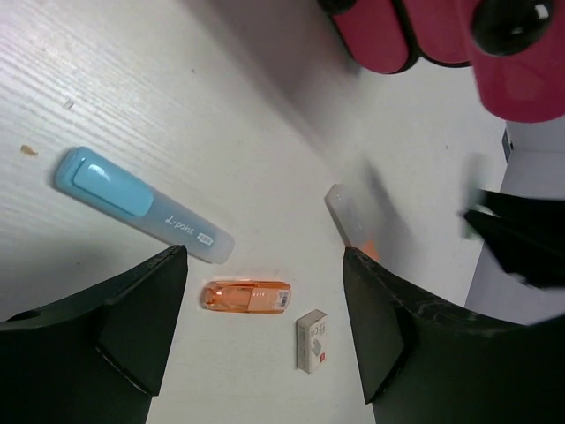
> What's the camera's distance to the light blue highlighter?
189 mm
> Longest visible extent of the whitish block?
61 mm
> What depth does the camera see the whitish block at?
331 mm
